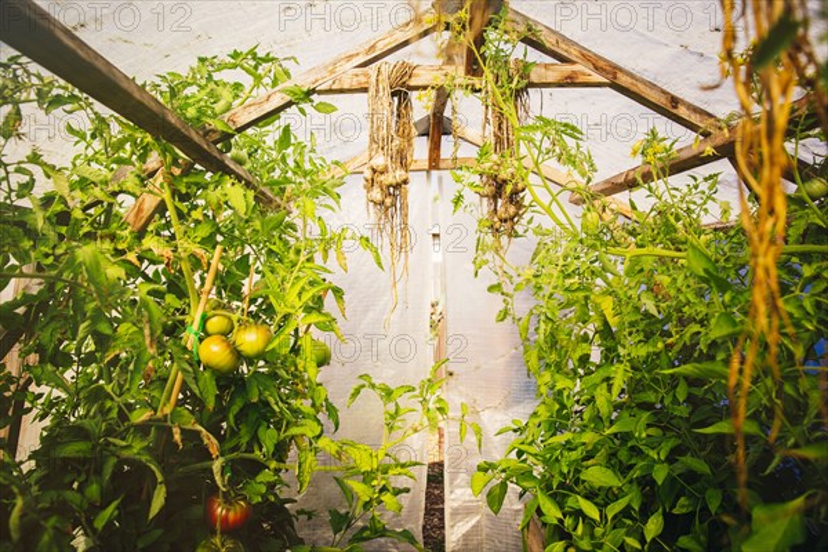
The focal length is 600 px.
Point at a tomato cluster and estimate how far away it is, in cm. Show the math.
Pixel: (235, 348)
Edges: (199, 351), (272, 334)
Size in pixels = √((272 - 199)² + (351 - 334)²) = 75 px
True size ≈ 14.4 cm
Distance from the camera = focal length · true size / size in pixels = 600 · 14.4 / 75 = 115.2 cm
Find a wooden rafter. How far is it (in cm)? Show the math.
Pixel: (283, 102)
Edges: (129, 213), (424, 22)
Size in pixels = √((424 - 129)² + (213 - 22)²) = 351 px
True size ≈ 92.7 cm
Distance from the camera = focal length · true size / size in pixels = 600 · 92.7 / 351 = 158.5 cm
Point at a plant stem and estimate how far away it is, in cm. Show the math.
Pixel: (178, 243)
Edges: (159, 171), (195, 309)
Size in pixels = √((195 - 159)² + (309 - 171)²) = 143 px
True size ≈ 28.3 cm
Distance from the camera = focal length · true size / size in pixels = 600 · 28.3 / 143 = 118.7 cm
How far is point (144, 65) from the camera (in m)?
1.791
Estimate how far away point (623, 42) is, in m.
2.072
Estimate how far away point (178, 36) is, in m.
1.765
